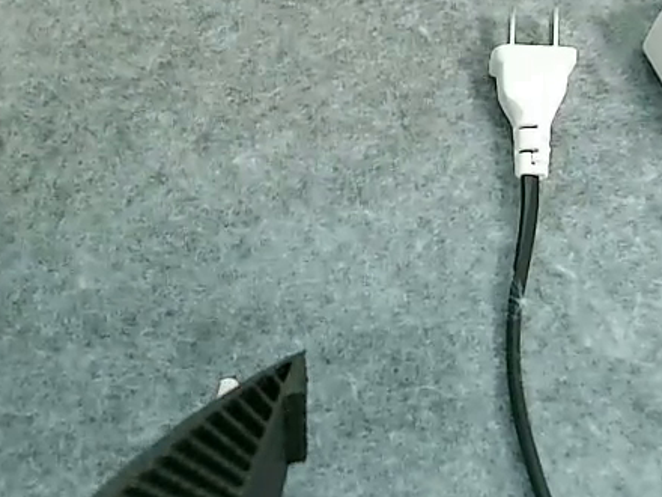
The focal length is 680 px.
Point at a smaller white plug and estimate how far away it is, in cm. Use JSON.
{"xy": [530, 74], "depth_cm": 19.5}
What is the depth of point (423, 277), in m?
0.19
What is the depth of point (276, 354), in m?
0.19
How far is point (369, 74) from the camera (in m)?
0.21
